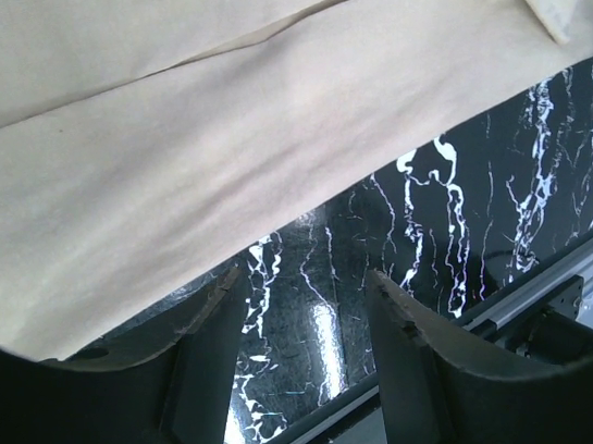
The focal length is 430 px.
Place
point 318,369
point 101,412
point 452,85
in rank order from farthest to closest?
point 318,369, point 452,85, point 101,412

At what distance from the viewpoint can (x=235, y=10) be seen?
8.46 inches

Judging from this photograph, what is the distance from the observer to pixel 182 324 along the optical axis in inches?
3.66

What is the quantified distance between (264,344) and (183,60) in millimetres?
186

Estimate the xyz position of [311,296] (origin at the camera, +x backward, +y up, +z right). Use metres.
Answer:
(-0.302, -0.053, 0.011)

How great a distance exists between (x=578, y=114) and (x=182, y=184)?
413mm

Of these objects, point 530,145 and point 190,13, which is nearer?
point 190,13

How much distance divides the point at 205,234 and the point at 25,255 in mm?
86

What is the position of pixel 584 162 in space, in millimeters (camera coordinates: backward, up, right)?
(-461, 67, 323)

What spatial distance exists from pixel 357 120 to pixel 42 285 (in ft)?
0.657

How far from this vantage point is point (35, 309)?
0.209m

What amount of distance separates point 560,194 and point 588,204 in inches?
3.00

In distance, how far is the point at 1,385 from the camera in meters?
0.039

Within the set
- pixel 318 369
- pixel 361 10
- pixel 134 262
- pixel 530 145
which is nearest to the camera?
pixel 134 262

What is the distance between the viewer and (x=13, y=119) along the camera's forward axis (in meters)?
0.184

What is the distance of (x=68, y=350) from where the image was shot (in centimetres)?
22.2

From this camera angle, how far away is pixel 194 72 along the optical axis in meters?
0.214

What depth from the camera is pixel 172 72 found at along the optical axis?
20.9 cm

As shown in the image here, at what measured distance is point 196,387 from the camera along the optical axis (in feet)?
0.295

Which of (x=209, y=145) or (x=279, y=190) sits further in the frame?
(x=279, y=190)

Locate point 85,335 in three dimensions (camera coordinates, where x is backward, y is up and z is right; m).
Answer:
(-0.225, -0.060, -0.111)

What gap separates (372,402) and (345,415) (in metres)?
0.030
